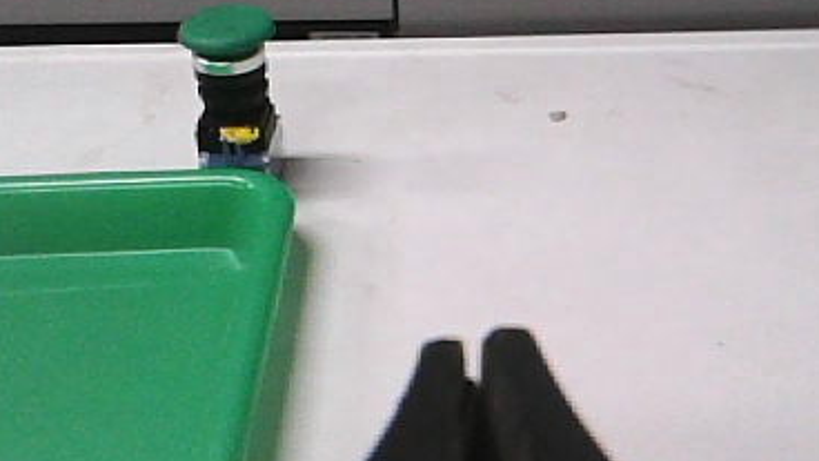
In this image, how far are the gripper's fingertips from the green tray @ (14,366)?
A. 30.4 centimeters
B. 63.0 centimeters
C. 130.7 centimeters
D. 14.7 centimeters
A. 30.4 centimeters
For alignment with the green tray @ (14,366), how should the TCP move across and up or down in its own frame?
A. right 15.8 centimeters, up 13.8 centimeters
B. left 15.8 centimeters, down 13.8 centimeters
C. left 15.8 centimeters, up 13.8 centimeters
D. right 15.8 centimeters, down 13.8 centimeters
B. left 15.8 centimeters, down 13.8 centimeters
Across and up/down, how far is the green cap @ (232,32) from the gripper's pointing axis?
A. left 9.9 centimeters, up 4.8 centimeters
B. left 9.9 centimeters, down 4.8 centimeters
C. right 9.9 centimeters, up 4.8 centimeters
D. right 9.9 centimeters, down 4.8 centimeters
B. left 9.9 centimeters, down 4.8 centimeters
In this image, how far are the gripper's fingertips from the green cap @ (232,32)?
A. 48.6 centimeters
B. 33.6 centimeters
B. 33.6 centimeters
